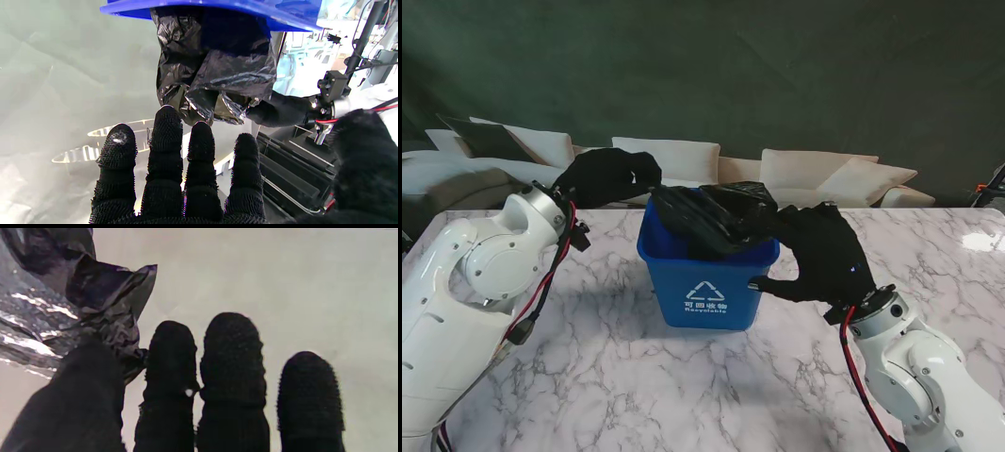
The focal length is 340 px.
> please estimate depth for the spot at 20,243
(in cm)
11.2 centimeters
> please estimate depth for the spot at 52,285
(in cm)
11.4 centimeters
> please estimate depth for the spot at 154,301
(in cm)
64.8 centimeters
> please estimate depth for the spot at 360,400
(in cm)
46.2 centimeters
